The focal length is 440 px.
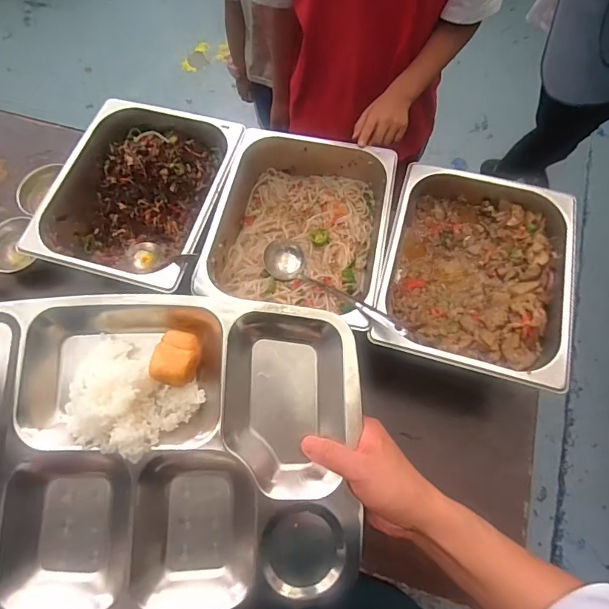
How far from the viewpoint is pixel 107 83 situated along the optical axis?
1954 millimetres

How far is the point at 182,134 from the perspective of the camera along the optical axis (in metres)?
0.775

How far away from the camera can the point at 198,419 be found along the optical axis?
1.320 feet

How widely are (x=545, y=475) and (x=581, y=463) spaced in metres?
0.114

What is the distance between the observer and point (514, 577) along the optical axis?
13.97 inches

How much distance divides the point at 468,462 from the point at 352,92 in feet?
2.228

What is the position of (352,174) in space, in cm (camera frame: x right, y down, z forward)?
(8.6, -23.5, 77.4)

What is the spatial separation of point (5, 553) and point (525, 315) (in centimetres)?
63.9

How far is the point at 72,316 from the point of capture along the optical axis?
395mm

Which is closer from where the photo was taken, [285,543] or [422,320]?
[285,543]

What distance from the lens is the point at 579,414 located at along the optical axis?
4.485 feet

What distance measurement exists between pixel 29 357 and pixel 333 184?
0.561 meters

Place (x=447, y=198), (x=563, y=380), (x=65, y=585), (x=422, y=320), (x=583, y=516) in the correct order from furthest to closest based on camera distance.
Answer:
(x=583, y=516) → (x=447, y=198) → (x=422, y=320) → (x=563, y=380) → (x=65, y=585)

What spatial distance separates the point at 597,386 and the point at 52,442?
157.4 cm

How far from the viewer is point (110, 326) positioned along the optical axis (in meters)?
0.418

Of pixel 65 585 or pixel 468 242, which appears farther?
pixel 468 242

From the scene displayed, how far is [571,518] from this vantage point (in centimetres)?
127.7

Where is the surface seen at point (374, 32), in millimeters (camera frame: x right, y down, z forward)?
(115, -450, 702)

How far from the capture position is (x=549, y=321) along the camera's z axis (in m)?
0.632

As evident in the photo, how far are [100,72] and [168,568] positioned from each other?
2226 millimetres

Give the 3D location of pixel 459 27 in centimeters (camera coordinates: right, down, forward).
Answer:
(26.4, -47.2, 72.6)

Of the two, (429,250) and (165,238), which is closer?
(429,250)

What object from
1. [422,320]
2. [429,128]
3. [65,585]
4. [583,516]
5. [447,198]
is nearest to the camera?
[65,585]
